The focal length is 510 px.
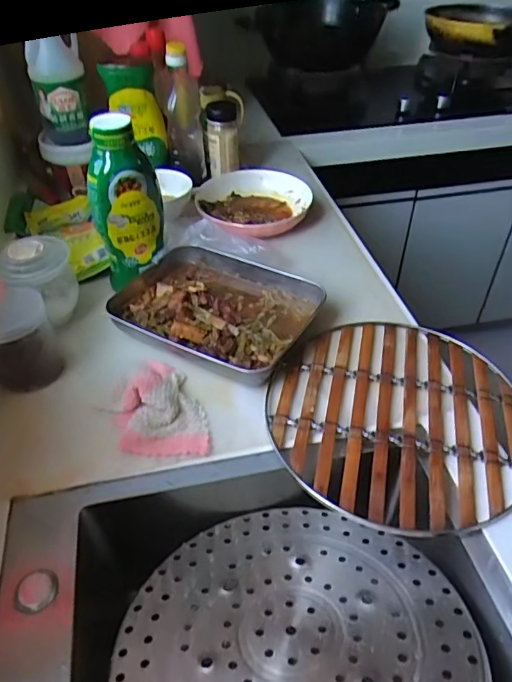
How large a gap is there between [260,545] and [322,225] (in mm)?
558

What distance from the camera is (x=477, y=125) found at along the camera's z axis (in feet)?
4.20

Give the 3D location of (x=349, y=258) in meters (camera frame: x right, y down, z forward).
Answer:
(0.152, -0.134, 0.836)

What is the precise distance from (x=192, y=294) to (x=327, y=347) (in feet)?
0.68

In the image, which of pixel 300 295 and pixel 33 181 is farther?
pixel 33 181

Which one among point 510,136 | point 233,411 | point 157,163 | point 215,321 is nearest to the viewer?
point 233,411

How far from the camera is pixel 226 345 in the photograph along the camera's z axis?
647 millimetres

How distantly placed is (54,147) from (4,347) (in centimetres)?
48.7

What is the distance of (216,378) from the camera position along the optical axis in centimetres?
64.7

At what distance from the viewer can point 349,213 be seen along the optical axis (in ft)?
4.86

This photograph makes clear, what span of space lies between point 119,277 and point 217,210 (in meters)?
0.25

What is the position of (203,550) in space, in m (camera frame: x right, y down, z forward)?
(-0.057, 0.226, 0.553)

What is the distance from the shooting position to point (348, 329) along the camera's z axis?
0.71 meters

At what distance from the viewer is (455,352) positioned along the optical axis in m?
0.69

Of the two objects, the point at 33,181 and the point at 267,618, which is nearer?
the point at 267,618

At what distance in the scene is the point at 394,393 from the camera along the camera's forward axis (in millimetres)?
631

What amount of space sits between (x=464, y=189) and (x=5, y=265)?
1.28 m

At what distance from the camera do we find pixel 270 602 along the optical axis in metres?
0.48

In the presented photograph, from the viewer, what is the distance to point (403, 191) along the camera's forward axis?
4.641 ft

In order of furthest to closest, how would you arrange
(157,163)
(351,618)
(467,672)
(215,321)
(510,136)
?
(510,136), (157,163), (215,321), (351,618), (467,672)

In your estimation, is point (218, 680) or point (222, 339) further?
point (222, 339)

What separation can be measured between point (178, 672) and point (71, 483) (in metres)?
0.21

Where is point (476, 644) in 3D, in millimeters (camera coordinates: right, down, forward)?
(183, 252, 428)
